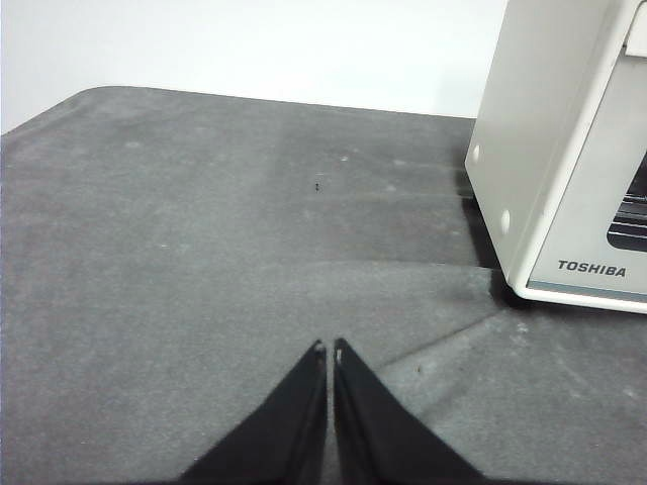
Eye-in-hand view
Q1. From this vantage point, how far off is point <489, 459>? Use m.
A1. 0.217

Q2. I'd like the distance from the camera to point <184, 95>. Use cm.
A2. 66.5

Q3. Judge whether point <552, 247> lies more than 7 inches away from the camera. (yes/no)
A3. Yes

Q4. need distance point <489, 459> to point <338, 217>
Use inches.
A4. 9.1

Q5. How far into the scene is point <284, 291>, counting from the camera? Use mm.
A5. 309

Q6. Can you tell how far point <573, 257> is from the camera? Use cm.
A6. 25.8

